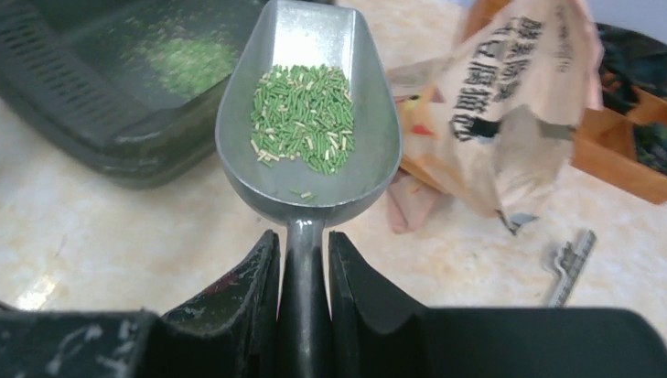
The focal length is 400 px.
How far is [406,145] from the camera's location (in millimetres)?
397

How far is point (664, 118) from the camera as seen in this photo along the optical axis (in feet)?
2.085

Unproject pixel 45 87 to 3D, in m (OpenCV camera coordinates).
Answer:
(-0.250, -0.088, 0.330)

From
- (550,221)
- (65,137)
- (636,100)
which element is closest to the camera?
(65,137)

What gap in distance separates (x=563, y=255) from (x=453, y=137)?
0.791 ft

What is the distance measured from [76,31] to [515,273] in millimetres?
584

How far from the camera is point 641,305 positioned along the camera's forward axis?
0.495 metres

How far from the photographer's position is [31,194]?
36.0 cm

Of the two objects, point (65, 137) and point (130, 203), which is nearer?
point (65, 137)

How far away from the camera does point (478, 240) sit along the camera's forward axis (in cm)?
47.4

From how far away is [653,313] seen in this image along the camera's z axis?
1.620 ft

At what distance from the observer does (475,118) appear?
0.353m

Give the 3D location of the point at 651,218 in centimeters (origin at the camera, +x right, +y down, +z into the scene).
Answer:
(45.5, 4.2, 57.6)

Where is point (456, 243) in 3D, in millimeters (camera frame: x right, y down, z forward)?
(142, 63, 463)

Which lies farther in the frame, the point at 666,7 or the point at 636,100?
the point at 666,7

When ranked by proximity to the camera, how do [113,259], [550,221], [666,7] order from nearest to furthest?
[113,259] < [550,221] < [666,7]

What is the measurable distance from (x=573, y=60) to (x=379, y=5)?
0.383 metres

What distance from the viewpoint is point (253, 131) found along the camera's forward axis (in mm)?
174

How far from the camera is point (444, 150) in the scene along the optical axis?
0.365 meters

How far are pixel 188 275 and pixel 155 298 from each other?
3.4cm

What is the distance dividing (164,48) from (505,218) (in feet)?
1.406

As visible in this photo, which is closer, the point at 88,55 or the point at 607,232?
the point at 88,55

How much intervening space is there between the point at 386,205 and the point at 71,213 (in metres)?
0.324
